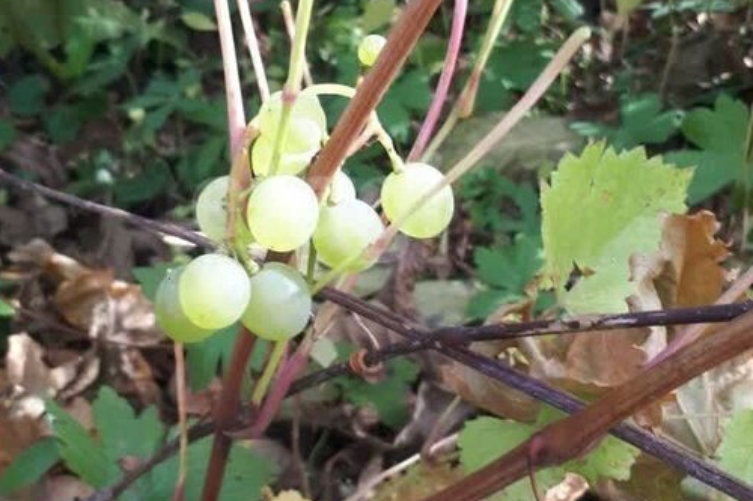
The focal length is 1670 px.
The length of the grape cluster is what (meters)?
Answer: 0.062
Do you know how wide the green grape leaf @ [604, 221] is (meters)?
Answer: 0.039
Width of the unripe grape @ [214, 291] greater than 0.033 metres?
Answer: no
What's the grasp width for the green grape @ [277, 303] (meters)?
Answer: 0.015
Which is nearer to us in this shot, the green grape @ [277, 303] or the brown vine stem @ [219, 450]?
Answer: green grape
